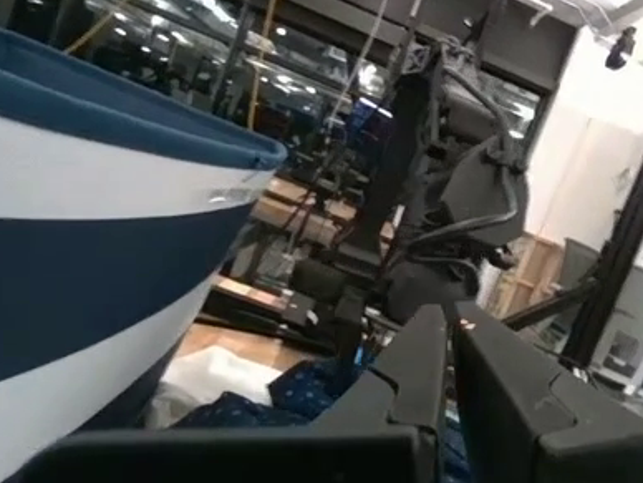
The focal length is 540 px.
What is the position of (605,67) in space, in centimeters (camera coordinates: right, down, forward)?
(264.2, -162.8, 463.0)

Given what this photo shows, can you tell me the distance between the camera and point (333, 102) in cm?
484.3

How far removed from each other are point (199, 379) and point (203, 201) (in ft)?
0.97

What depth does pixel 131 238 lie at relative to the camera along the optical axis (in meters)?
0.22

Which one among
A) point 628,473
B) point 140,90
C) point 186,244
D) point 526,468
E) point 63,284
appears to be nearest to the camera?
point 628,473

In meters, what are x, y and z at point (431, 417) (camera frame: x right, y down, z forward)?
(0.013, 0.020, 0.061)

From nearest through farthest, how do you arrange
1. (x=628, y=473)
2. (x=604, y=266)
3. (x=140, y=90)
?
(x=628, y=473) < (x=140, y=90) < (x=604, y=266)

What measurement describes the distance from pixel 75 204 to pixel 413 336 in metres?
0.13

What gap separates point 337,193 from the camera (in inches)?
95.46

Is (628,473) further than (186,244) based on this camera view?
No

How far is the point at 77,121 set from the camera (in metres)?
0.16

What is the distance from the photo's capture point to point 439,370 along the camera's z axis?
0.240 ft

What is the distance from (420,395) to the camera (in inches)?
2.60

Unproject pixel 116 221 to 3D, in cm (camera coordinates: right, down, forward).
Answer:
(-7.2, -0.7, 20.6)

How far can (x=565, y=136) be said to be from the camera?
4706mm

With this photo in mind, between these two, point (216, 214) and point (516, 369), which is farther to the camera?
point (216, 214)

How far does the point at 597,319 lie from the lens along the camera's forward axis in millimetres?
730

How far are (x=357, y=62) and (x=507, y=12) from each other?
1.51 m

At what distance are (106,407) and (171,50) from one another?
5127mm

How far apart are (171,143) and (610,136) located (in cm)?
527.2

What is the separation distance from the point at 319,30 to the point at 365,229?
4.50m

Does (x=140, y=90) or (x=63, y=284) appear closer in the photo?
(x=63, y=284)

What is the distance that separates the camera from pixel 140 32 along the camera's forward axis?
5.02m
